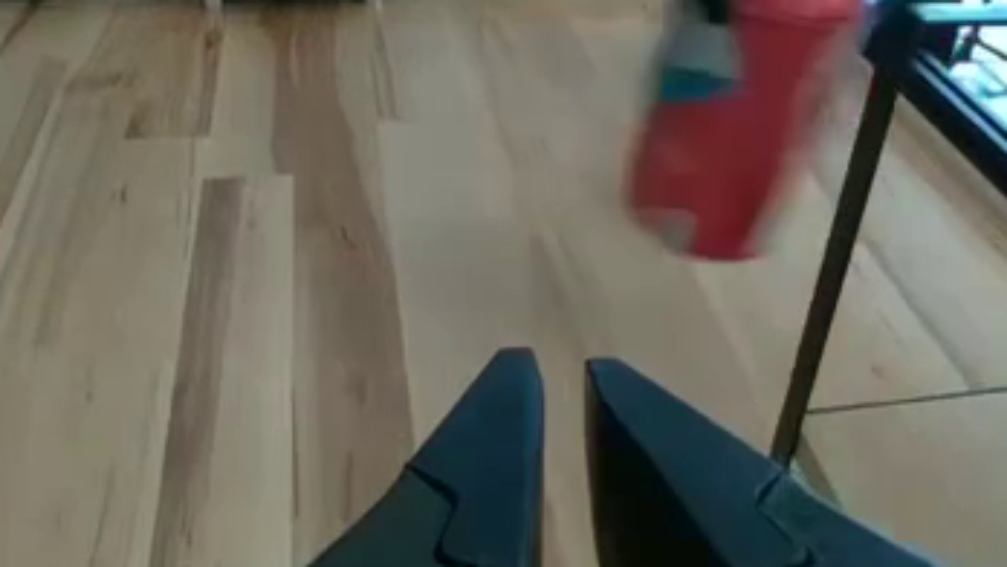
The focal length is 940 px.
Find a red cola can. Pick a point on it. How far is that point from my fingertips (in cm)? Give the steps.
Where the fingertips would meet: at (586, 391), depth ≈ 10.9 cm
Red cola can: at (745, 70), depth ≈ 30.4 cm
Ahead = object depth − fingertip depth = 30.4 − 10.9 = 19.5 cm
Right of the fingertips ≈ 7.0 cm
Down from the fingertips ≈ -7.1 cm
Distance = √(ahead² + right² + down²) = √(19.5² + 7.0² + (-7.1)²) = 21.9 cm
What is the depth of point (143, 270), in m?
0.41
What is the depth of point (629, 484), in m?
0.08
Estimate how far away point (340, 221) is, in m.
0.44
